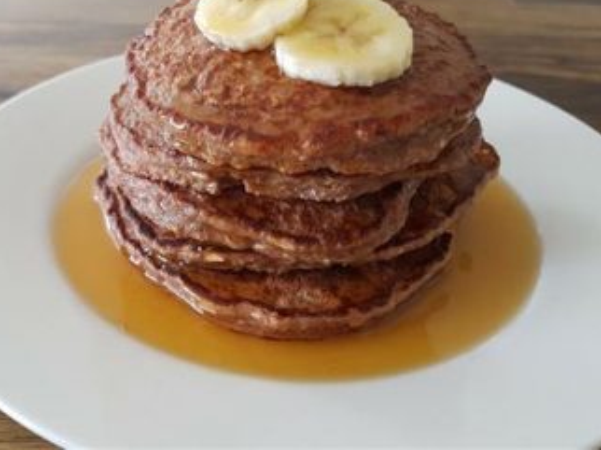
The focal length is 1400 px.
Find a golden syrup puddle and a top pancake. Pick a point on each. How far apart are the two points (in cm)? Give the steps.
Golden syrup puddle: at (372, 351), depth ≈ 35.0 cm
Top pancake: at (292, 107), depth ≈ 34.1 cm
Gap across the image ≈ 6.4 cm
Depth gap = 35.0 − 34.1 = 0.9 cm
Straight-line distance = √(gap across the image² + depth gap²) = √(6.4² + 0.9²) = 6.5 cm
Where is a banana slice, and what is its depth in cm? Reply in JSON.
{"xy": [346, 40], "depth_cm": 35.0}
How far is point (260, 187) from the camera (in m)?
0.345
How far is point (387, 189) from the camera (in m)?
0.358
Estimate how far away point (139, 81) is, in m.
0.367
